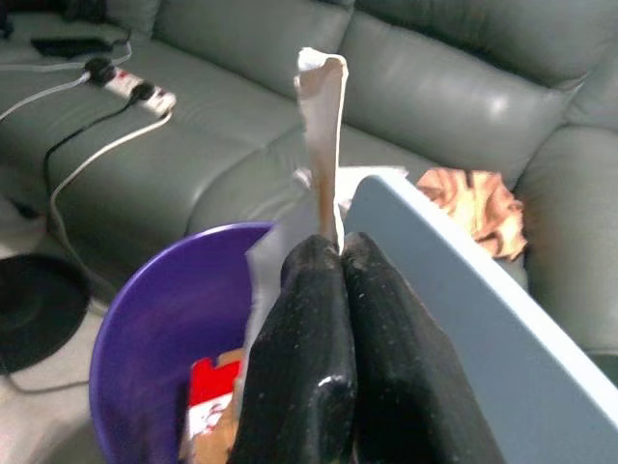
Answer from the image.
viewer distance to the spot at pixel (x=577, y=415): 11.9 inches
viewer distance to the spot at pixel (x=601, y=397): 11.5 inches
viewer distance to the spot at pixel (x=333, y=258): 3.1 inches
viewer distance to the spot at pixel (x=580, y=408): 11.8 inches
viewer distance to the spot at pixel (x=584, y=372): 11.9 inches
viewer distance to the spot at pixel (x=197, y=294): 17.4 inches
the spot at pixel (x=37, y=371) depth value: 32.1 inches
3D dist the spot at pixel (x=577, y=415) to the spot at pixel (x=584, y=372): 1.3 inches
